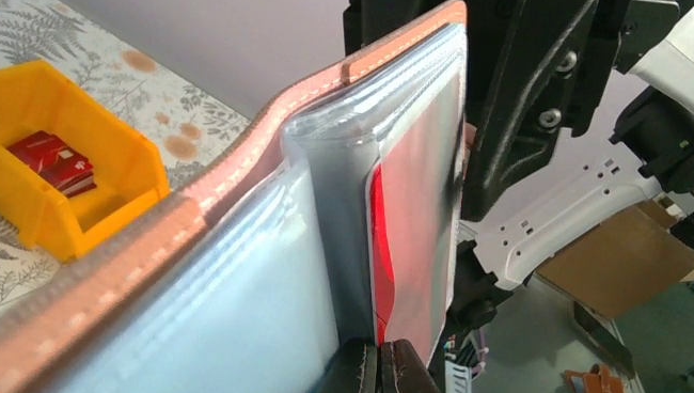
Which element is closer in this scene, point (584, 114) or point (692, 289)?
point (584, 114)

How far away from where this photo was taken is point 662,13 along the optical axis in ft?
0.741

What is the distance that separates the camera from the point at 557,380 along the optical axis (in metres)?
0.717

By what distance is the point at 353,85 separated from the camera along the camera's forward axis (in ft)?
0.268

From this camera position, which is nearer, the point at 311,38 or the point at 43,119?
the point at 43,119

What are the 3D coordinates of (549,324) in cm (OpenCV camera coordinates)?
(37.1, 23.4, 82.4)

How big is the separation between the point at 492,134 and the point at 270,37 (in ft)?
2.216

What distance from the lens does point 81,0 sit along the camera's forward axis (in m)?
0.738

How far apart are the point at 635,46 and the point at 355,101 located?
9.19 inches

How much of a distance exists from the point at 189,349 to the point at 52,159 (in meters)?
0.489

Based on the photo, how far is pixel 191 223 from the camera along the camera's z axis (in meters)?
0.060

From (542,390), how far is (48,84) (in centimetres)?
74.4

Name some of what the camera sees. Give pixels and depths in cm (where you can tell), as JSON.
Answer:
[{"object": "orange bin", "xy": [34, 156]}, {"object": "card holder", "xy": [238, 188], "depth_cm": 6.6}, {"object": "dark red credit card", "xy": [399, 252]}]

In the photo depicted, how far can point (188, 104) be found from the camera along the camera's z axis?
0.676 meters

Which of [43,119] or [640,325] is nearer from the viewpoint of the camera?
[43,119]

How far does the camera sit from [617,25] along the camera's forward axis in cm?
15.7

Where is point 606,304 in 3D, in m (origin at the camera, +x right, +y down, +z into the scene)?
(0.553, 0.231, 0.948)

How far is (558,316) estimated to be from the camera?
2.825 feet
